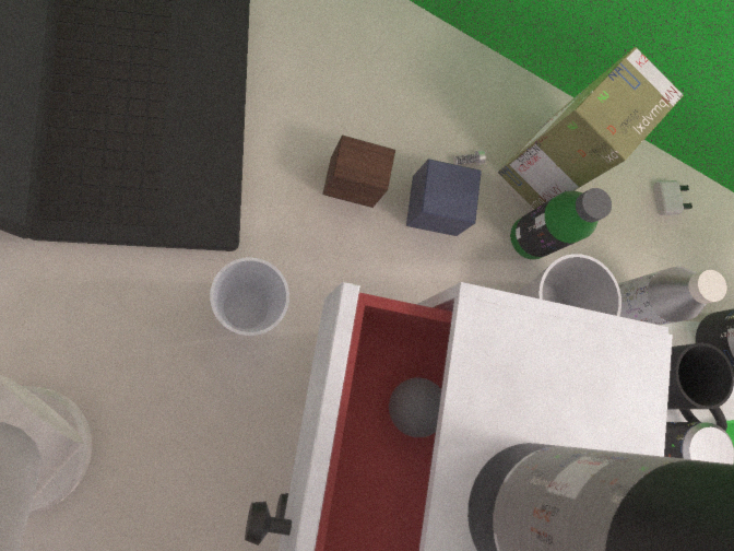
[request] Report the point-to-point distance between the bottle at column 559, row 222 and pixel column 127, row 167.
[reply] 43.1 centimetres
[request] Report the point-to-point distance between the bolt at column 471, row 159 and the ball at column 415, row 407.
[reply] 37.3 centimetres
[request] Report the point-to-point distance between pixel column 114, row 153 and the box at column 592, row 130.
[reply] 45.9 centimetres
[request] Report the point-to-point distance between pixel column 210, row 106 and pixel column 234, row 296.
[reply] 20.1 centimetres
